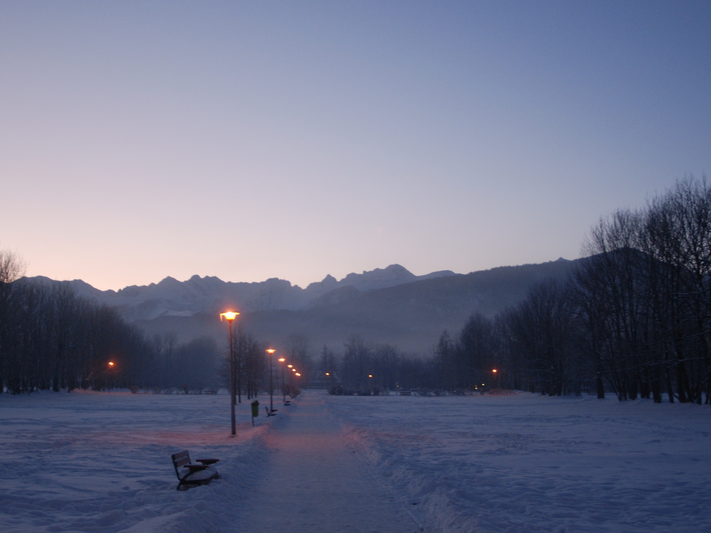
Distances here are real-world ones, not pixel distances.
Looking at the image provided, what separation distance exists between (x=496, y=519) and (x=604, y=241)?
42.0 m

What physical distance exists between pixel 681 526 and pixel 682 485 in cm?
363

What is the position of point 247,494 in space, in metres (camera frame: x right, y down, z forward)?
(-2.24, 4.69, 11.21)

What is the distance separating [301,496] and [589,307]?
4227 cm

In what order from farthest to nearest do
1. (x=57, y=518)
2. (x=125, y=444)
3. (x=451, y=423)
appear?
(x=451, y=423), (x=125, y=444), (x=57, y=518)

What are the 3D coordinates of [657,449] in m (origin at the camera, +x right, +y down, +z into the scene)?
(9.12, 5.60, 17.82)

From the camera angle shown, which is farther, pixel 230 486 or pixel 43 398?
pixel 43 398

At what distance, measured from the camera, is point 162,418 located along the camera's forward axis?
3105cm

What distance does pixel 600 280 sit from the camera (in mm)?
46552

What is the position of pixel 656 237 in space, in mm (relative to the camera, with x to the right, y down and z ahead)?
(19492, -1883, 38005)

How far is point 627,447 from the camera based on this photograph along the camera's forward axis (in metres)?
18.5

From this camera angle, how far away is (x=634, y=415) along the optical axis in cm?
3258

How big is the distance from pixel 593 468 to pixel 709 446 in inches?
270

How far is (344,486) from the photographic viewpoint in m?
12.0

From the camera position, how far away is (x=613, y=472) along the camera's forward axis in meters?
13.4

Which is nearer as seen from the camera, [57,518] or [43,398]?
[57,518]

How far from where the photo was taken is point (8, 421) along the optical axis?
2551cm

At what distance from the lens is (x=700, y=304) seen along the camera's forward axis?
107 feet

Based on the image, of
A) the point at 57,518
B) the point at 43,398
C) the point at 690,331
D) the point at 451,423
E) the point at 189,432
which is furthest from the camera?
the point at 43,398

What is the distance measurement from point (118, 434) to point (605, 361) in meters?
36.9

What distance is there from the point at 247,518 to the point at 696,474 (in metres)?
10.2

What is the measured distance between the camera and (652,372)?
134ft
